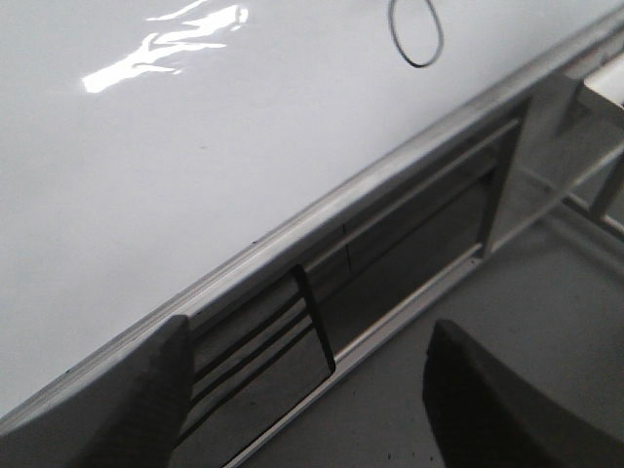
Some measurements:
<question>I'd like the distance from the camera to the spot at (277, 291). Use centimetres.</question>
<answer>44.2 centimetres</answer>
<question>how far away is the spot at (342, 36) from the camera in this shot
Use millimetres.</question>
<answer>331 millimetres</answer>
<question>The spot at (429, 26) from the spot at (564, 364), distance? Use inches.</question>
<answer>37.8 inches</answer>
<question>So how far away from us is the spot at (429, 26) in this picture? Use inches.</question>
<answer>14.1 inches</answer>
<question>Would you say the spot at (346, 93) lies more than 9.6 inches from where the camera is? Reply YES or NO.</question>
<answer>YES</answer>
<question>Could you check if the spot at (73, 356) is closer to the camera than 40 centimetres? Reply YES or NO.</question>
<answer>YES</answer>
